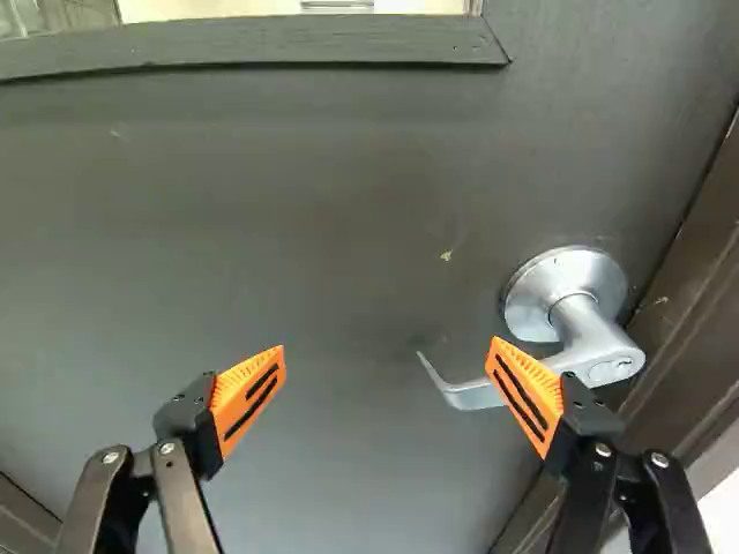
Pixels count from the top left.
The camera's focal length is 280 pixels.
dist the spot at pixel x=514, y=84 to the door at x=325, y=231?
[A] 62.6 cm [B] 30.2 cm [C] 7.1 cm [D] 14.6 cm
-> [D] 14.6 cm
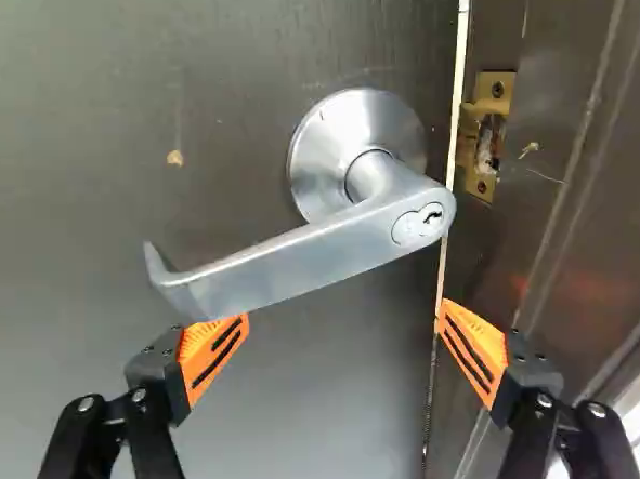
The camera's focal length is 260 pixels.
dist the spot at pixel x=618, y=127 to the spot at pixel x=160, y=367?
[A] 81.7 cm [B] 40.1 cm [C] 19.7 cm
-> [C] 19.7 cm
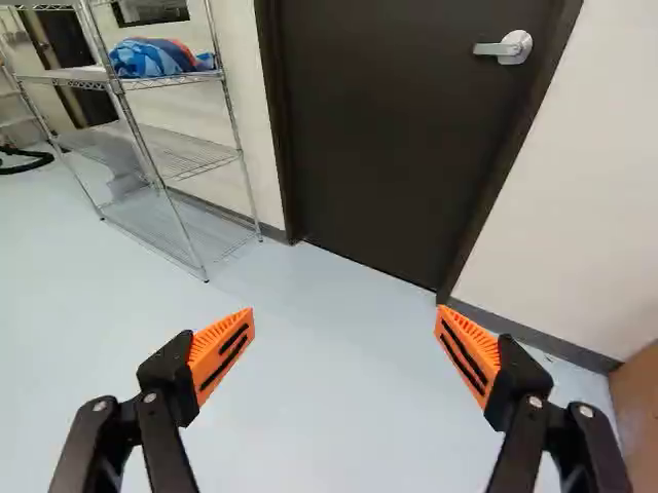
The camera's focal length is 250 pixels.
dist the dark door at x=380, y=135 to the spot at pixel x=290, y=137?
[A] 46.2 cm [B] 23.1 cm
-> [A] 46.2 cm
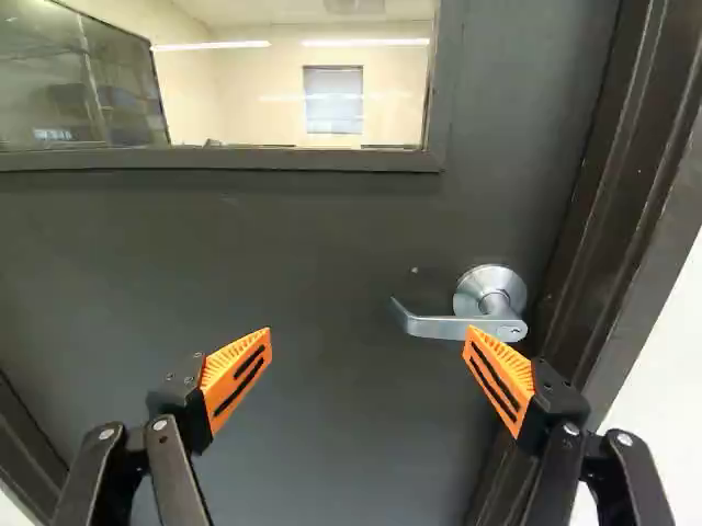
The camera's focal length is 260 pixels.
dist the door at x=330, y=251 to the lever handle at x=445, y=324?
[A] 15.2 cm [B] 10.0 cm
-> [A] 15.2 cm
